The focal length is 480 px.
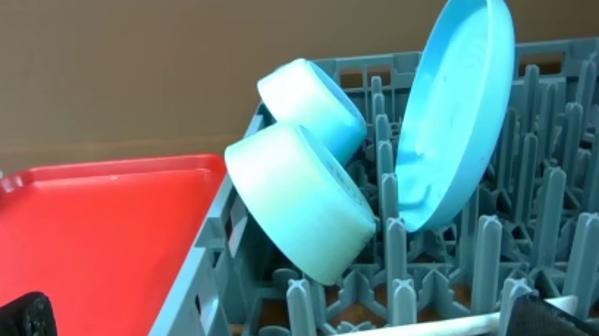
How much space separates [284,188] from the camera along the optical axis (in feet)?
0.923

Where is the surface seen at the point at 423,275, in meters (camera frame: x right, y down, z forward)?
(0.086, 0.074, 0.339)

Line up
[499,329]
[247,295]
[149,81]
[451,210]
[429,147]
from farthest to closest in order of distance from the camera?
[149,81] > [429,147] > [247,295] > [451,210] > [499,329]

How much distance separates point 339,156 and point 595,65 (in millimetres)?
303

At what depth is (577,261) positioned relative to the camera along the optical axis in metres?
0.281

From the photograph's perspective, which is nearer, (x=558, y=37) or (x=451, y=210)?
(x=451, y=210)

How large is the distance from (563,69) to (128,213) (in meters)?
0.494

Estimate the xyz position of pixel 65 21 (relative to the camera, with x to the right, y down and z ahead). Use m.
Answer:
(-0.303, -0.189, 0.592)

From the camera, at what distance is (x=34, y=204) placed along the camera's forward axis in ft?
1.738

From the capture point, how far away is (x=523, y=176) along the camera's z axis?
0.421 m

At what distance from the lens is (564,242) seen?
0.355 meters

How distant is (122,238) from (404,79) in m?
0.353

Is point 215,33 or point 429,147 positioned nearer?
point 429,147

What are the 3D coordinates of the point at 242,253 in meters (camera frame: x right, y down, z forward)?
(-0.040, 0.059, 0.333)

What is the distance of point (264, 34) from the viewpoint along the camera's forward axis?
575mm

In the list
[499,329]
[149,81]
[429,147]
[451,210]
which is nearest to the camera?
[499,329]

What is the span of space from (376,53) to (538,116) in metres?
0.191

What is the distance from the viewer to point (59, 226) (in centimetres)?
48.4

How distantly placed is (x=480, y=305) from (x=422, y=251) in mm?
83

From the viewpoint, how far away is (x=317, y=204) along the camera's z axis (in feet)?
0.925

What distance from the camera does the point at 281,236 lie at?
0.279 meters

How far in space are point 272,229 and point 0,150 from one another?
0.595 meters

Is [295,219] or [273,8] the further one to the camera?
[273,8]
